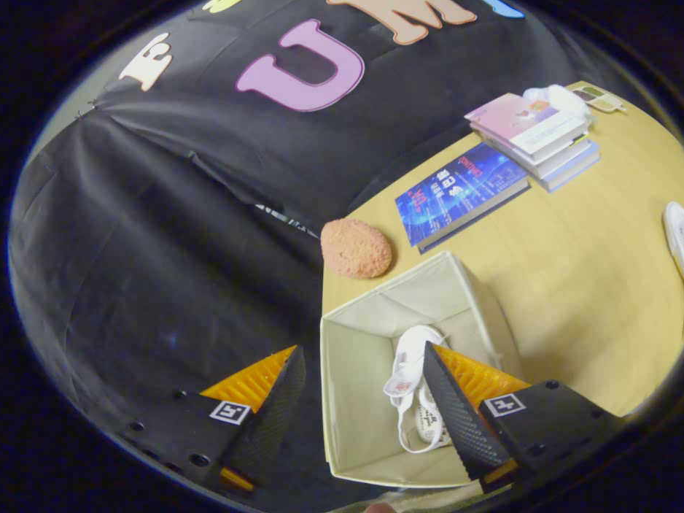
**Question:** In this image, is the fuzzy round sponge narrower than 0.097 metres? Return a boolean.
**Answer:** False

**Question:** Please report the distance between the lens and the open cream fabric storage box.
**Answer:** Approx. 0.281 metres.

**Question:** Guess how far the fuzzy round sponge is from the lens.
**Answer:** Approx. 0.484 metres.

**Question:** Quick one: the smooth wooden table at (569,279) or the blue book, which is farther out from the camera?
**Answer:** The blue book.

